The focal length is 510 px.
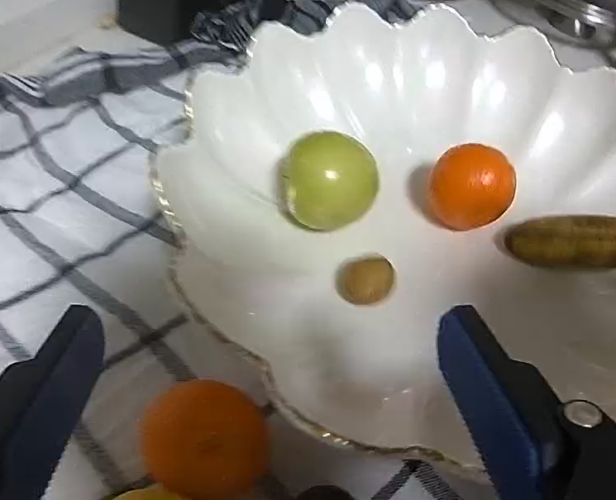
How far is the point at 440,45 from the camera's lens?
0.301m

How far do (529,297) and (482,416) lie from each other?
168mm

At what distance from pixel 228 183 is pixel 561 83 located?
8.63 inches

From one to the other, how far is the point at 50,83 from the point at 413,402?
30.8 centimetres

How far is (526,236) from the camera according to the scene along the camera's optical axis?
0.241m

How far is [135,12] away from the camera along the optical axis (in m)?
0.374

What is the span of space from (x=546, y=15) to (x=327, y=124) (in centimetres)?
34.5

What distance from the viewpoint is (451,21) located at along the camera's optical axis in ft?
0.982

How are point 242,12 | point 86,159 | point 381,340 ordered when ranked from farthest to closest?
point 242,12 > point 86,159 > point 381,340

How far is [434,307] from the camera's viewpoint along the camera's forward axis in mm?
237

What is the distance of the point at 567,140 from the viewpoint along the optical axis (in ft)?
0.948

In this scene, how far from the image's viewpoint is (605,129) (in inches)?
10.72

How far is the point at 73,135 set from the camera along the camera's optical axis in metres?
0.305

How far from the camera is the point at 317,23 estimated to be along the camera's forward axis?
0.368 meters

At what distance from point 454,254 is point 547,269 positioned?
0.052 metres

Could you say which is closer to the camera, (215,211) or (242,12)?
(215,211)

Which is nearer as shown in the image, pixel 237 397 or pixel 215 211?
pixel 237 397

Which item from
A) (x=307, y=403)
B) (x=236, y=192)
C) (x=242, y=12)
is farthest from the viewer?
(x=242, y=12)

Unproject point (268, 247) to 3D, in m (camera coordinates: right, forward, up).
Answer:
(-0.019, 0.243, 0.001)

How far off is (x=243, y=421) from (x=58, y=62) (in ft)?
0.924

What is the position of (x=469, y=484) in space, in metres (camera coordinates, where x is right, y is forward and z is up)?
(0.068, 0.190, -0.100)

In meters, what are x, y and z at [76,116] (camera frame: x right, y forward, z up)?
(-0.159, 0.315, 0.088)

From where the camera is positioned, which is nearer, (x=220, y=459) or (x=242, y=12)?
(x=220, y=459)
